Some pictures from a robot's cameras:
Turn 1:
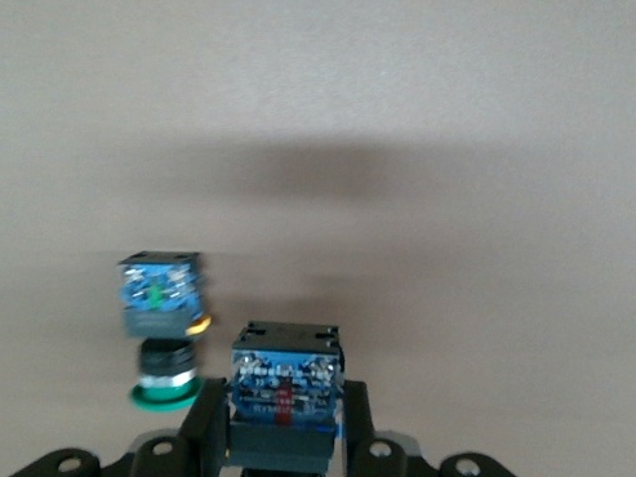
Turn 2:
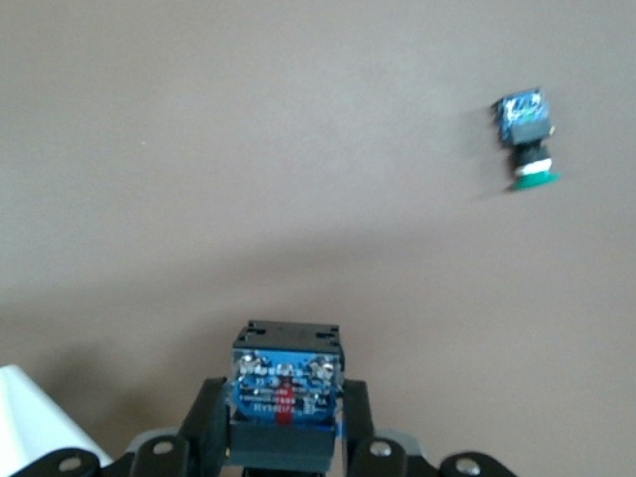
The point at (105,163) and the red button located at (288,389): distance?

14.1 inches

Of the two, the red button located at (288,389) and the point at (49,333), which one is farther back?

the point at (49,333)

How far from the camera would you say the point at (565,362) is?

17.9 inches

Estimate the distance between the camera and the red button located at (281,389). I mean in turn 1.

5.9 inches

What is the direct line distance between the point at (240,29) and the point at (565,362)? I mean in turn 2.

16.4 inches

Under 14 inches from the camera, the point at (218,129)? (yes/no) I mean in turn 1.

yes

